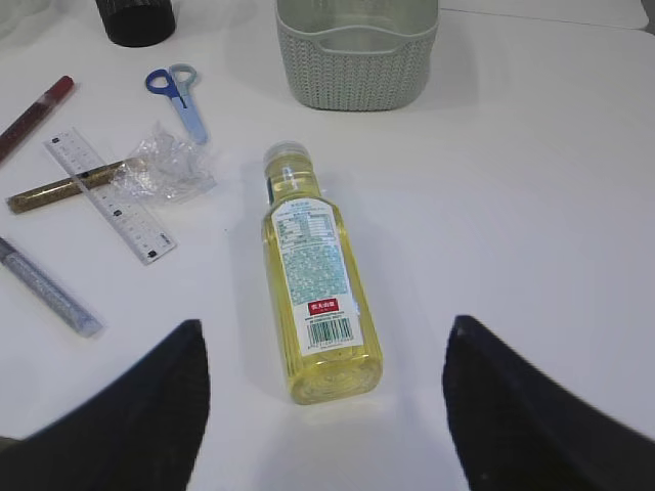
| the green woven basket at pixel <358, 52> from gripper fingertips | 14.5 in. |
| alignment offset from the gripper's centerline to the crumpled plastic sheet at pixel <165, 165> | 5.4 in left / 2.5 in down. |
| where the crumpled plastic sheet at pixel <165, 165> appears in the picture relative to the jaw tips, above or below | Above. |
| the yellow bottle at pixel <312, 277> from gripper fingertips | 7.6 in. |
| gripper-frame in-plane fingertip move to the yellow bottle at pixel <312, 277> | 0.2 in left / 3.4 in down. |
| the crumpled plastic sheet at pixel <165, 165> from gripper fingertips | 14.5 in. |
